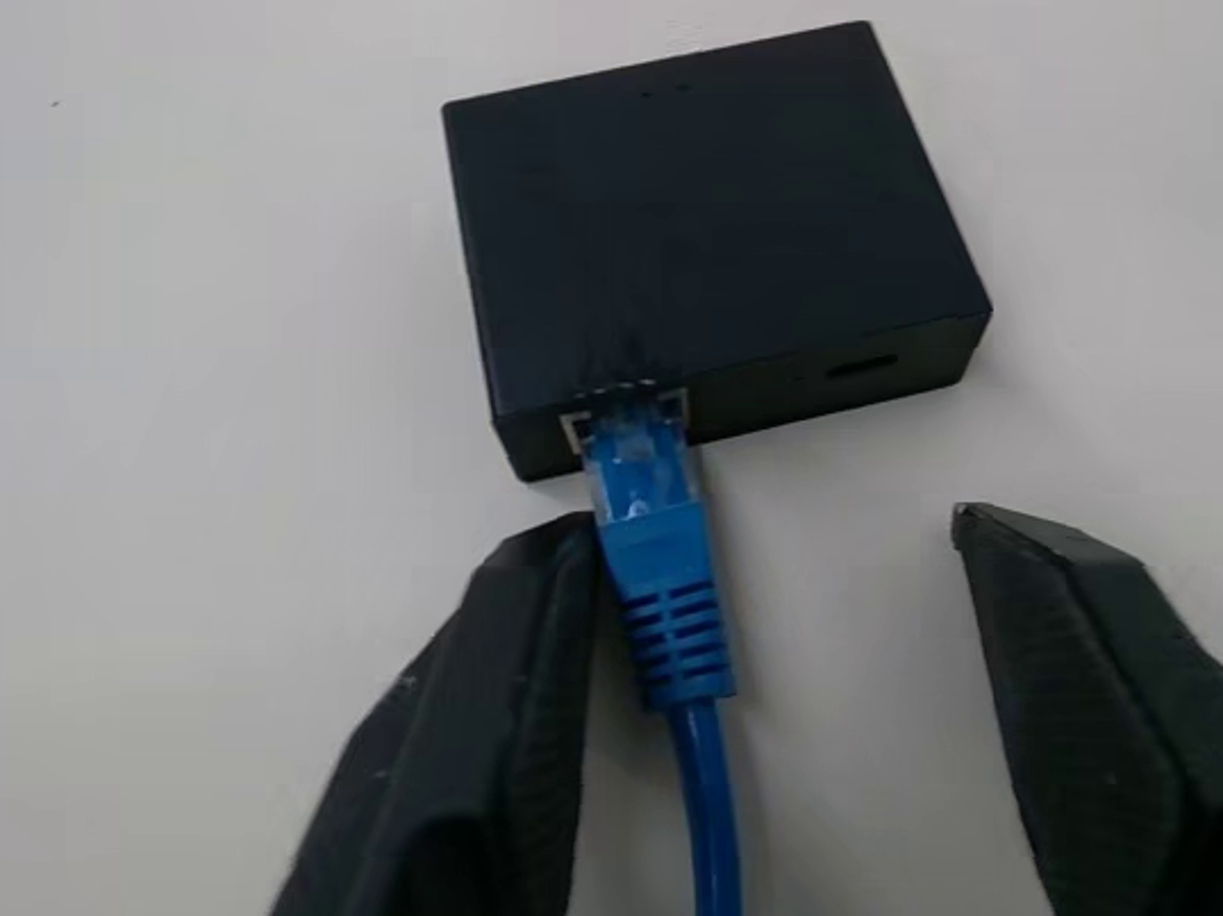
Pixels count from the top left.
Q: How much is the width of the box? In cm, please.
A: 5.4 centimeters
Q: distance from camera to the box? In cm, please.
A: 10.0 centimeters
